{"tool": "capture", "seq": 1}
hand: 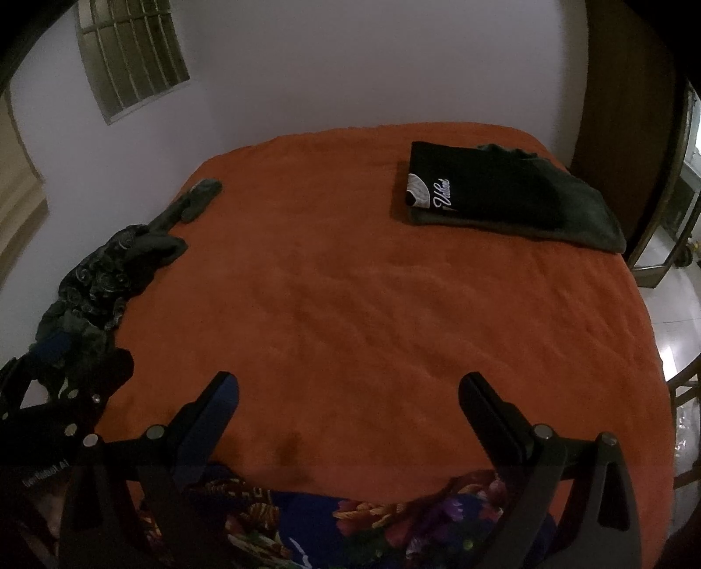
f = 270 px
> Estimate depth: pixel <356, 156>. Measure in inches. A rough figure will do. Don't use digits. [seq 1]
Twenty-nine inches.
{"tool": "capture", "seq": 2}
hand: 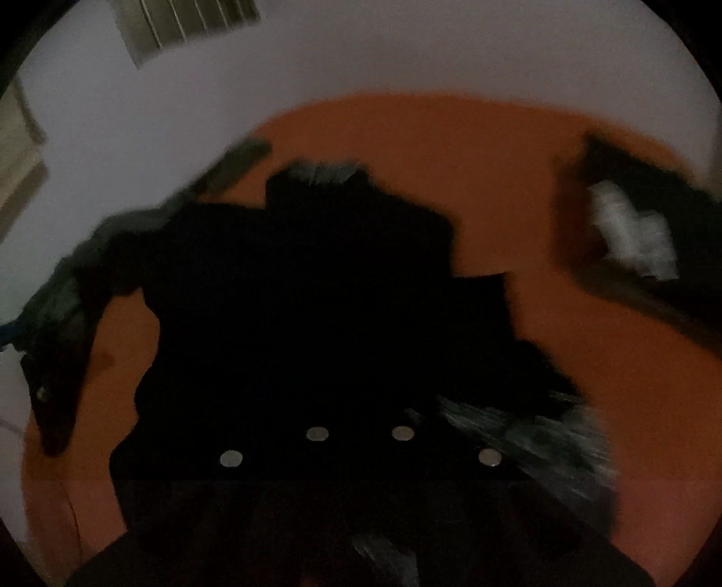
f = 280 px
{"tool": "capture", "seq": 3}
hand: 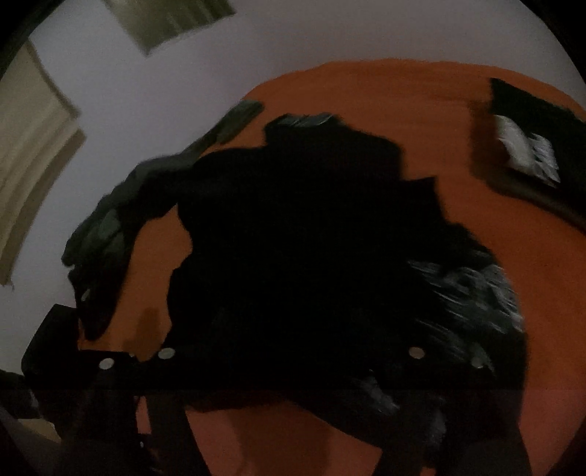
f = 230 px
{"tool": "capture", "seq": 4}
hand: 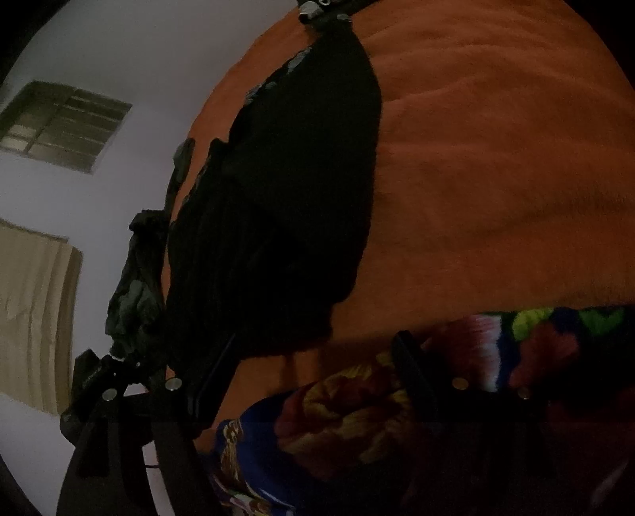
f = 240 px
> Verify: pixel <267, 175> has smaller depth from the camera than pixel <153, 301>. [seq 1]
No.
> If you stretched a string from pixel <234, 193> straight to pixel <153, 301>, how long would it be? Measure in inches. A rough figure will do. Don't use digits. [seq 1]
Sixteen inches.
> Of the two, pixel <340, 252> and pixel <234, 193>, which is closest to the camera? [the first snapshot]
Pixel <340, 252>.
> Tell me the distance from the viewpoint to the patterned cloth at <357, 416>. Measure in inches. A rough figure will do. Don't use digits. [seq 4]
Four inches.
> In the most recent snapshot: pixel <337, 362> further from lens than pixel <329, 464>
Yes.
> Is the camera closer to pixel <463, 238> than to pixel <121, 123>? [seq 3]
Yes.
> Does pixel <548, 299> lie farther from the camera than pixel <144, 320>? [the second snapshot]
No.
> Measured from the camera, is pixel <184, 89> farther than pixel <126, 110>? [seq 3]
Yes.
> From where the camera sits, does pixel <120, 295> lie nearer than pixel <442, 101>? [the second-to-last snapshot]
No.
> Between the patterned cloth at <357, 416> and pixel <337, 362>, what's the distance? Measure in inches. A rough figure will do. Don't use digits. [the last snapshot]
Two inches.
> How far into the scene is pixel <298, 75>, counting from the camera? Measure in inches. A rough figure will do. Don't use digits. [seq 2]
Twenty-six inches.
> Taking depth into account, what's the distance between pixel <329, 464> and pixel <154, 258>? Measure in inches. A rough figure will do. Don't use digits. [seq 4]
Thirty-two inches.
